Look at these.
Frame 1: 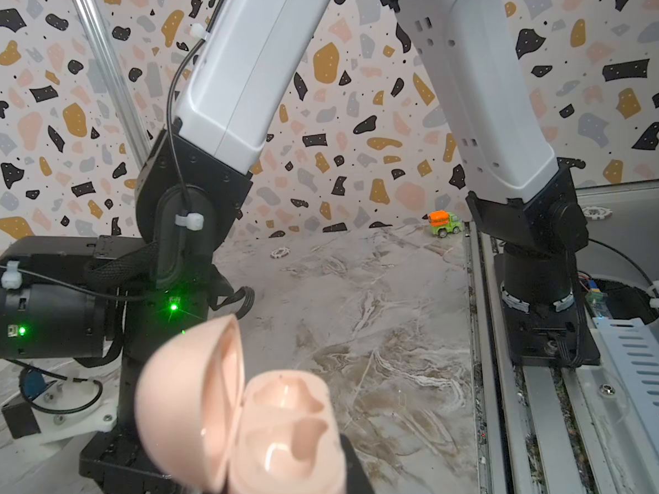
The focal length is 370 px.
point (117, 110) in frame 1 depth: 0.832 m
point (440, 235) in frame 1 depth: 0.656 m
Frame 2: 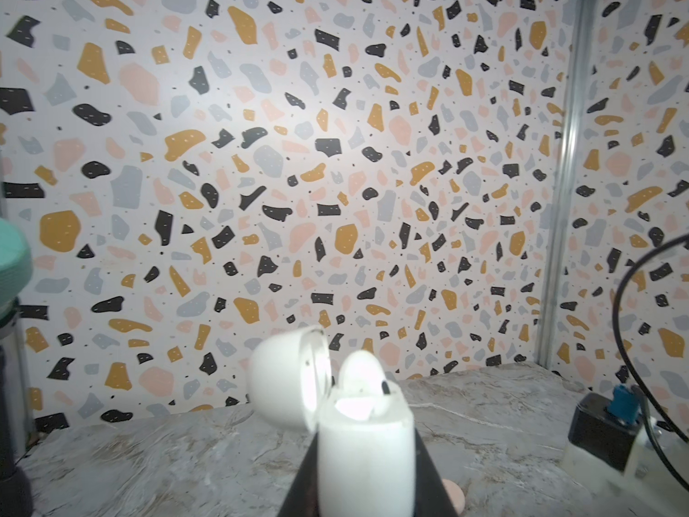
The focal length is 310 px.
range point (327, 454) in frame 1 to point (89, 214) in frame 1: 0.865 m
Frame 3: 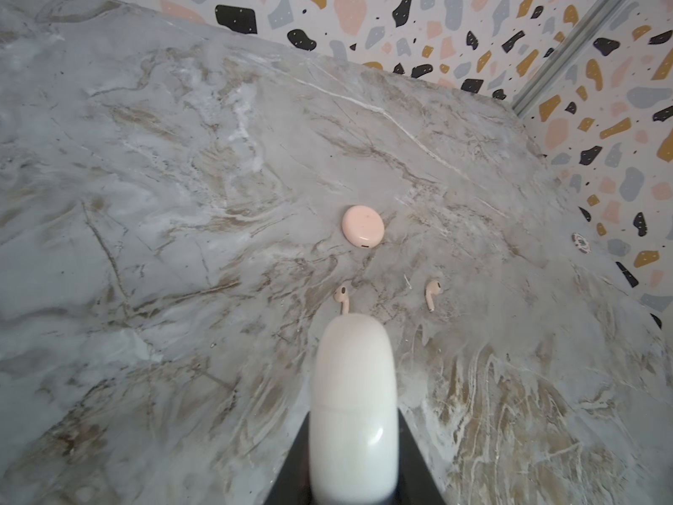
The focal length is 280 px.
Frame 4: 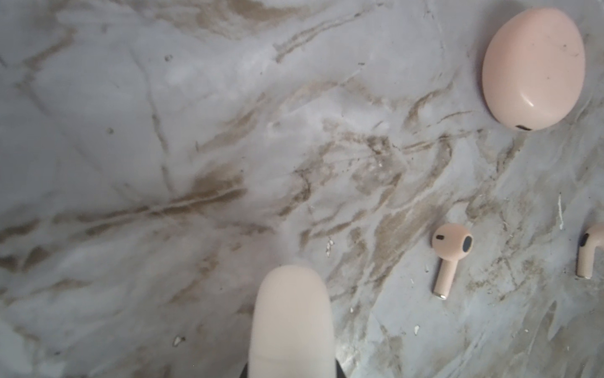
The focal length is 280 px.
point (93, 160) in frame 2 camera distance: 0.555 m
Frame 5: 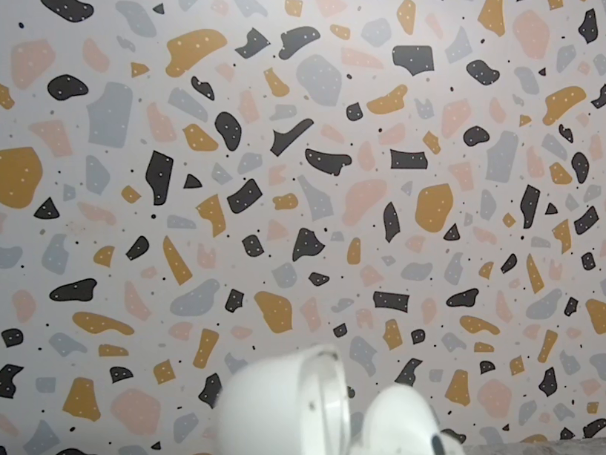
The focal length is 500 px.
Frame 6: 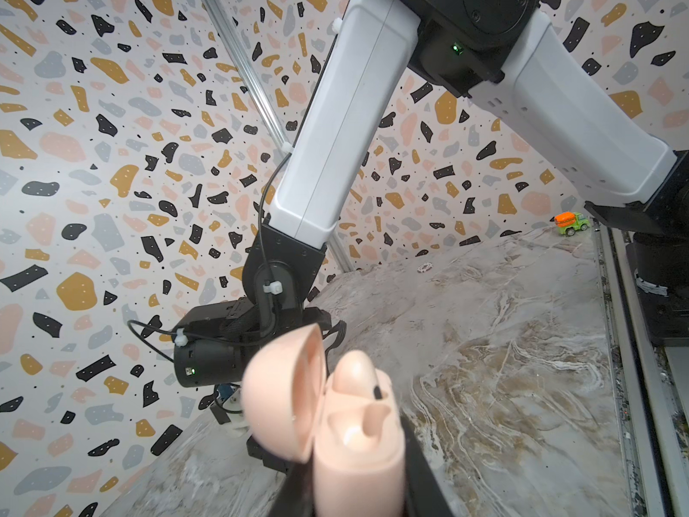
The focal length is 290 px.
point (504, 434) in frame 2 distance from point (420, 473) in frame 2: 0.618 m
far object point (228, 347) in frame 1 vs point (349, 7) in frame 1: point (349, 7) in frame 1
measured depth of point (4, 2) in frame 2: 0.506 m
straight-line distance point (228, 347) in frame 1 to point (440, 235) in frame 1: 0.608 m
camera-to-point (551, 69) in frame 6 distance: 0.239 m
